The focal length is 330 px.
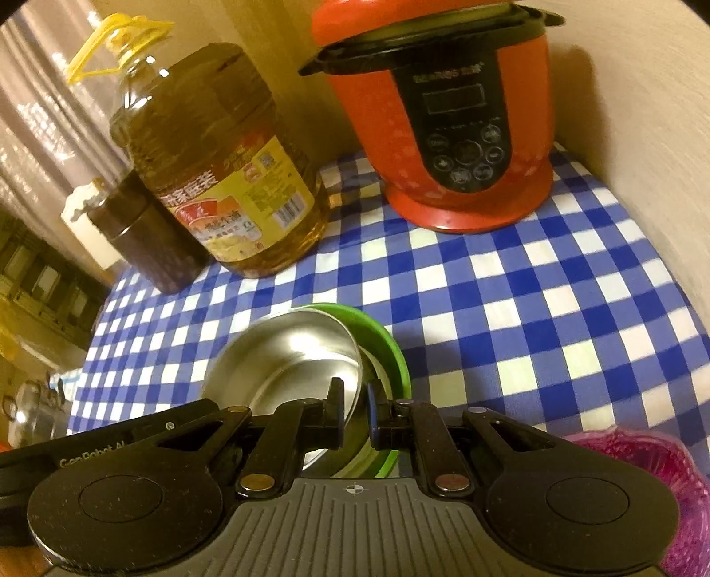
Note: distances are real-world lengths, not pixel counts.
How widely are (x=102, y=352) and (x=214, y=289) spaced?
0.279m

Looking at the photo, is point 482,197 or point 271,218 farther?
point 271,218

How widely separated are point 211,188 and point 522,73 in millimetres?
287

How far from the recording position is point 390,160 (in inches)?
11.08

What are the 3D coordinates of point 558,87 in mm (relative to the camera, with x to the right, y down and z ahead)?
(253, -273, 285)

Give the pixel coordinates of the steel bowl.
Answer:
[284, 355]

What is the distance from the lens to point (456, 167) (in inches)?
9.57

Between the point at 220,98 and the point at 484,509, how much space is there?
0.333 meters

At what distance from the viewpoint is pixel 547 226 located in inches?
11.07

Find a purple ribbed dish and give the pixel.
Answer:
(690, 503)

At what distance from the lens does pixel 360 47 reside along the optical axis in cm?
19.1

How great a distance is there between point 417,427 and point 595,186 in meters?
0.363

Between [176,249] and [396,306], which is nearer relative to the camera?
[396,306]

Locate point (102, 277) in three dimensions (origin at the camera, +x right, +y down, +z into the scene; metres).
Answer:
(-1.667, -0.201, 1.741)

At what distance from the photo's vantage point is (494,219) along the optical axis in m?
0.295

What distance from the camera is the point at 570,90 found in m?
0.265

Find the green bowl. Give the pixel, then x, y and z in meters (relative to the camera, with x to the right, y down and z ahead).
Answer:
(393, 355), at (0.020, 0.025, 0.167)

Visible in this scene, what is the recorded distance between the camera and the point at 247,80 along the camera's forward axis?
256mm

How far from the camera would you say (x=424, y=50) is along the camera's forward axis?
0.553 ft

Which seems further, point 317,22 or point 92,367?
point 92,367
